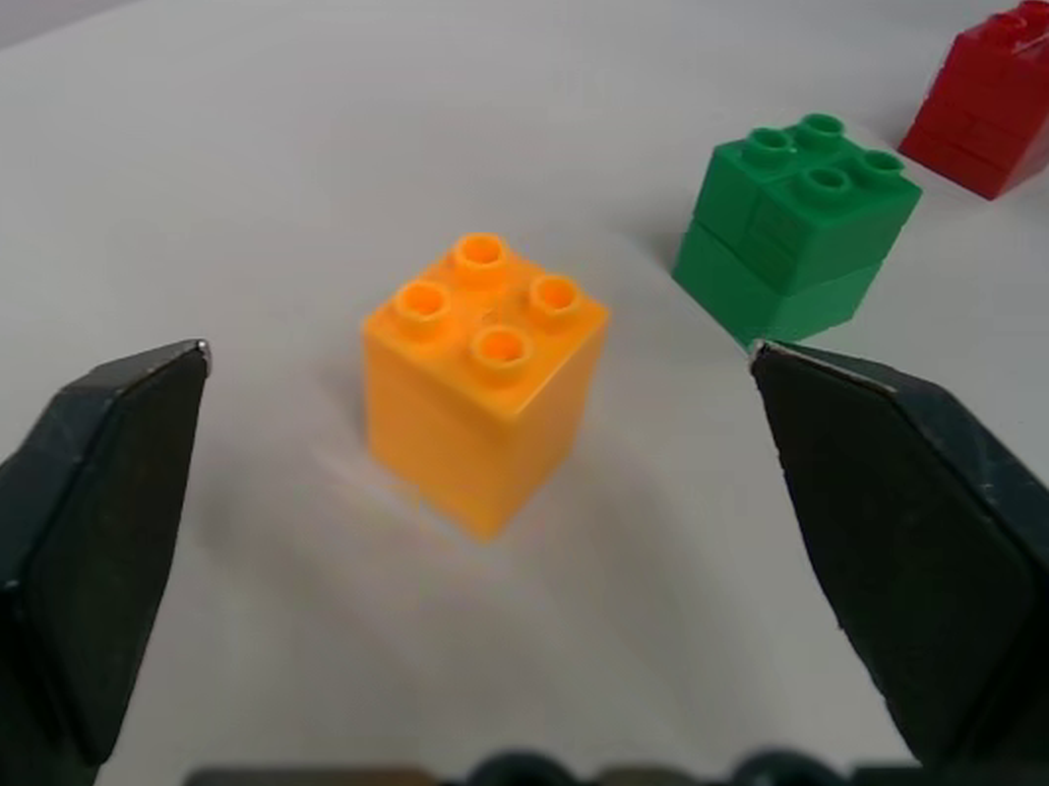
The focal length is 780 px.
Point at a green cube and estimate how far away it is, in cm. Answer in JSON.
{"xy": [731, 292], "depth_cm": 17.2}
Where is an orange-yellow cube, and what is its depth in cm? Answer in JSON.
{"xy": [483, 351], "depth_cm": 12.0}
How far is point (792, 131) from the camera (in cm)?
17.1
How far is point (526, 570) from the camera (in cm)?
13.6
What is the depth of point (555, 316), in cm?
12.3
